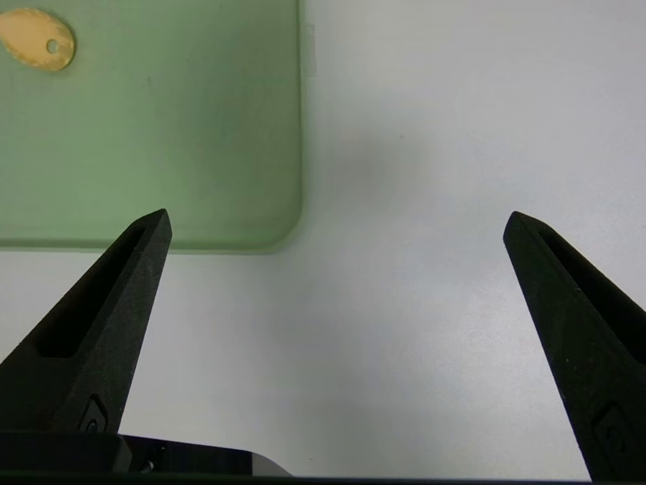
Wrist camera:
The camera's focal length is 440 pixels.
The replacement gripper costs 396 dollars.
Operator: Say the depth of the spot at (22,34). A rough figure will do. Answer in a sentence.
Robot: In this image, the depth of the spot at (22,34) is roughly 29 cm.
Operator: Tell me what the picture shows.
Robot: A gripper's two black fingers are open above a white surface, with a green tray holding a yellow object at the upper left.
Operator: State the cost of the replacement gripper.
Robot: The replacement gripper costs 396 dollars.
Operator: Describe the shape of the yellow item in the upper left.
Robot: It has a rounded, oval end with a small hole in it.
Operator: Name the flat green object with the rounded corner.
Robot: A green tray
Operator: What depth would a depth sensor at the camera report for the spot at pixel (330,269)? A rough figure will do. Answer in a sentence.
Robot: From the viewpoint of this photo, the spot at pixel (330,269) is 28 cm away.
Operator: Depth reading at the spot at pixel (297,229)? A rough figure will do. Answer in a sentence.
Robot: The distance between the camera and the spot at pixel (297,229) comes out to 28 cm.
